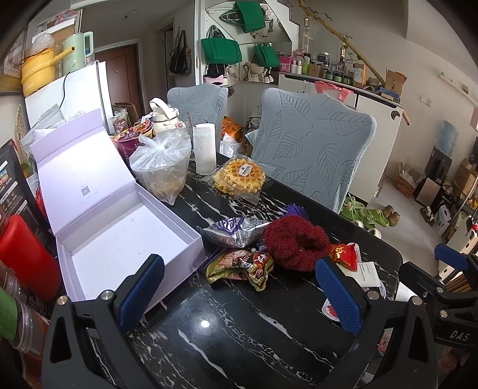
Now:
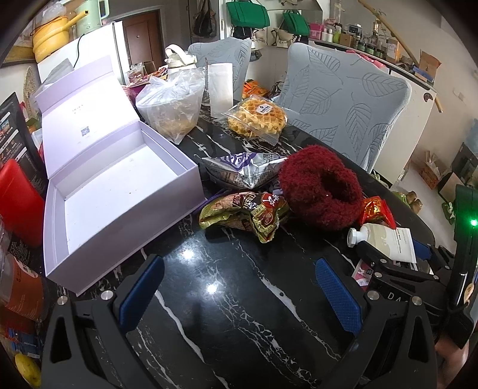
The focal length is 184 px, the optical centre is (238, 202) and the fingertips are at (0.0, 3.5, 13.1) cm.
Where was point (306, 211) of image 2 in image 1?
[287, 263]
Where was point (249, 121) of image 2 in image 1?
[234, 183]
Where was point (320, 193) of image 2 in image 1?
[295, 250]
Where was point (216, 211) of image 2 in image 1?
[219, 269]
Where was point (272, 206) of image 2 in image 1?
[261, 263]
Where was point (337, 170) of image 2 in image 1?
[307, 231]
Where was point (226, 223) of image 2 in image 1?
[227, 277]
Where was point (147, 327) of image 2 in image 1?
[178, 360]
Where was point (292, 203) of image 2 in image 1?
[275, 258]
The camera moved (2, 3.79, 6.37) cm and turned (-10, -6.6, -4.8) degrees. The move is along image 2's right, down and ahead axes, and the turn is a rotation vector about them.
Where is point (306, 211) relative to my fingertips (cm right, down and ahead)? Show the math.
Match in image 1: (287, 263)
Lens distortion: too large to triangulate
Depth ≈ 16.8 cm
Right of the camera ≈ 6.6 cm
Down from the camera ≈ 0.8 cm
Offset = (right, down, depth) − fingertips = (6.6, 0.8, 16.8) − (0.0, 3.5, 13.1) = (6.6, -2.7, 3.7) cm
Between the fingers? no
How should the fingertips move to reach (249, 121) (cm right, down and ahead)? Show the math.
Match in image 1: (234, 183)
Lens distortion: too large to triangulate
Depth ≈ 29.6 cm
Right of the camera ≈ 2.0 cm
Down from the camera ≈ -14.1 cm
Offset = (right, down, depth) − fingertips = (2.0, -14.1, 29.6) − (0.0, 3.5, 13.1) = (2.0, -17.6, 16.5) cm
Between the fingers? no
